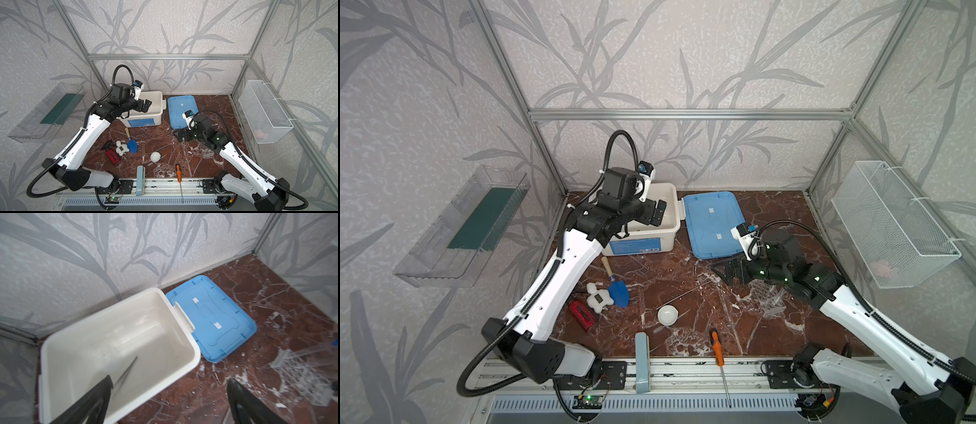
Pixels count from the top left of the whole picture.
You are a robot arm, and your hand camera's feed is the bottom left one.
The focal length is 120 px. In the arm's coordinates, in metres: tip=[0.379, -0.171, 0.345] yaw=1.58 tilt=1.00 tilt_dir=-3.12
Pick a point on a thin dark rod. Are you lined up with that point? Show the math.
Thin dark rod: at (126, 371)
Spot straight below the gripper: (169, 391)
Gap right in the image ≈ -0.149 m
Gap up in the image ≈ 0.058 m
Image right, in the arm's axes = (cos(yaw), sin(yaw)) = (cos(1.58), sin(1.58)) = (-0.009, 1.000)
Image up, in the arm's axes = (-sin(yaw), cos(yaw)) = (-1.000, -0.009)
Move = gap right × image right + gap up × image up = -0.149 × (-0.009, 1.000) + 0.058 × (-1.000, -0.009) = (-0.057, -0.150) m
Goal = tip + move = (0.379, -0.171) + (-0.057, -0.150) = (0.322, -0.321) m
Length of the move = √((-0.057)² + (-0.150)²) = 0.160 m
Lined up (within 0.02 m)? 0.160 ≥ 0.02, so no
